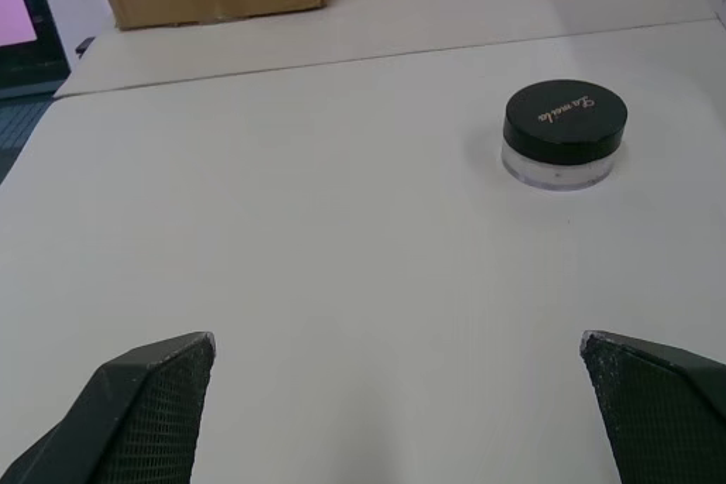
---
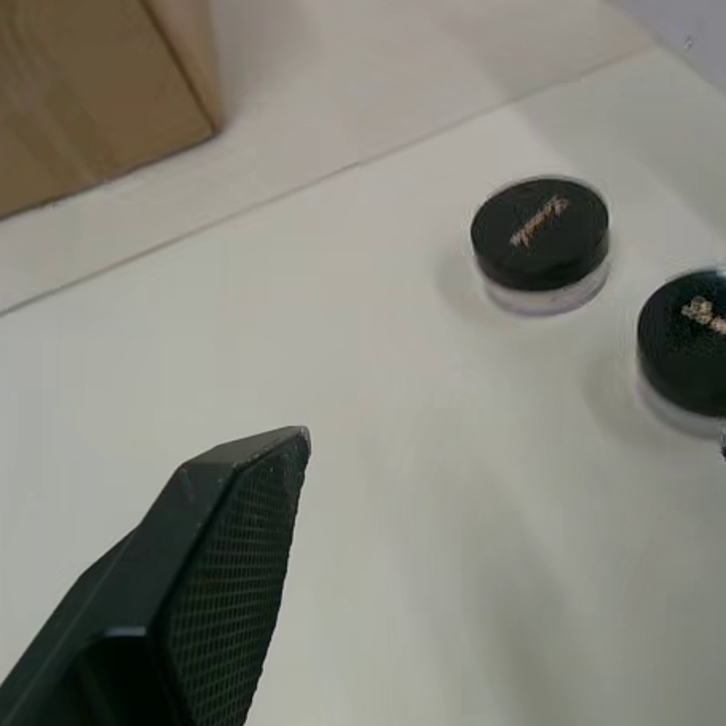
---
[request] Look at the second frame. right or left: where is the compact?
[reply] Right
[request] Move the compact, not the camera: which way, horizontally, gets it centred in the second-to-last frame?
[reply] Left
